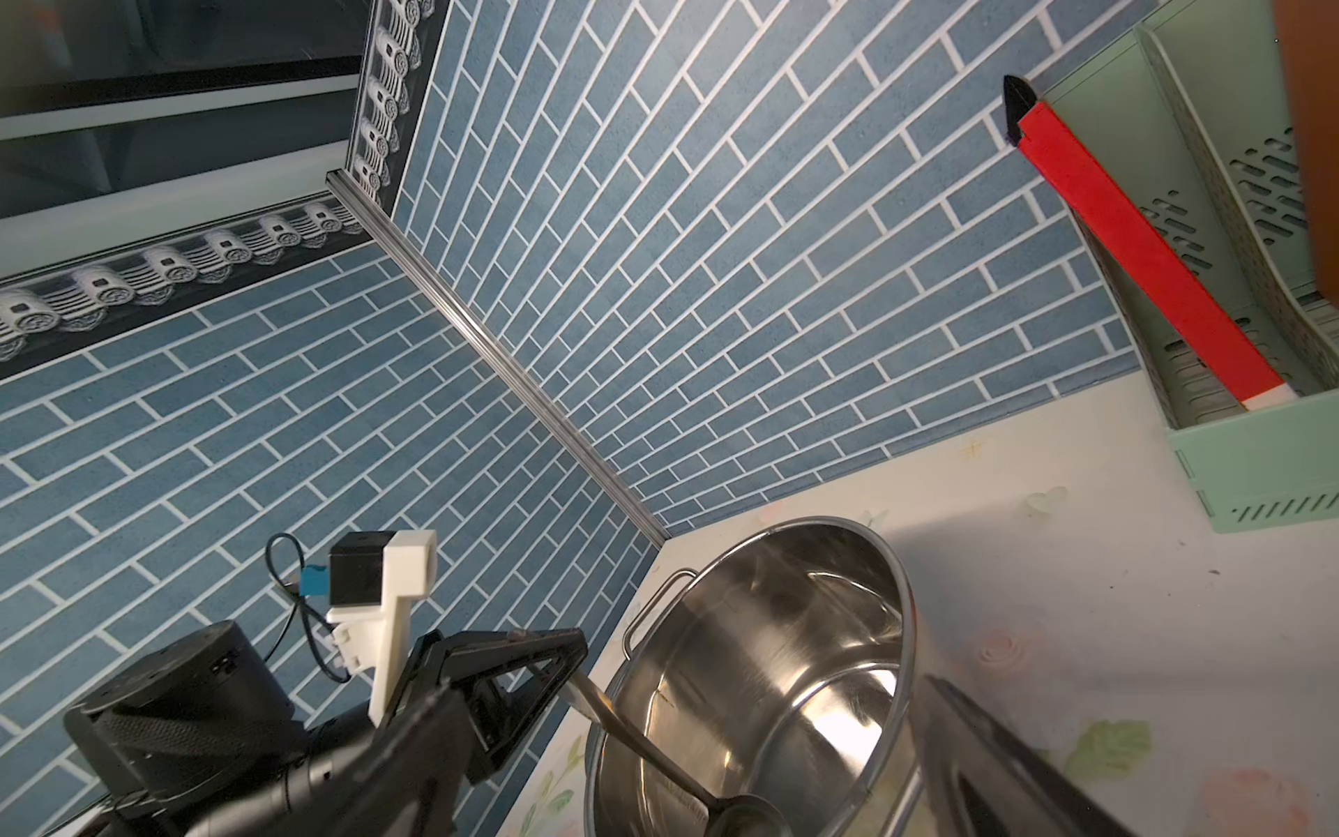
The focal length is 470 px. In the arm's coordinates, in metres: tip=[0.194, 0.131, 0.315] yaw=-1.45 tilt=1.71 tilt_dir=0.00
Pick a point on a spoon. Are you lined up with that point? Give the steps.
Spoon: at (632, 738)
Where the gripper would land if it went straight down: below the picture
Error right in the picture ≈ -0.153 m
Error up in the picture ≈ 0.182 m
Picture right, in the arm's axes = (cos(yaw), sin(yaw)) = (cos(-1.45), sin(-1.45)) = (0.121, -0.993)
Picture up, in the arm's axes = (-sin(yaw), cos(yaw)) = (0.993, 0.121)
Move = error right × picture right + error up × picture up = -0.153 × (0.121, -0.993) + 0.182 × (0.993, 0.121) = (0.162, 0.174) m
Goal = tip + move = (0.194, 0.131) + (0.162, 0.174) = (0.356, 0.305) m
Distance to move = √(0.162² + 0.174²) = 0.238 m
Lined up (within 0.02 m)? 0.238 ≥ 0.02, so no
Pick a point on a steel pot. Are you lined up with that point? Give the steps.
Steel pot: at (796, 616)
Where the gripper would land if it went straight down: below the picture
Error right in the picture ≈ -0.044 m
Error up in the picture ≈ 0.314 m
Picture right, in the arm's axes = (cos(yaw), sin(yaw)) = (cos(-1.45), sin(-1.45)) = (0.121, -0.993)
Picture up, in the arm's axes = (-sin(yaw), cos(yaw)) = (0.993, 0.121)
Move = error right × picture right + error up × picture up = -0.044 × (0.121, -0.993) + 0.314 × (0.993, 0.121) = (0.306, 0.082) m
Goal = tip + move = (0.194, 0.131) + (0.306, 0.082) = (0.500, 0.213) m
Distance to move = √(0.306² + 0.082²) = 0.317 m
Lined up (within 0.02 m)? 0.317 ≥ 0.02, so no
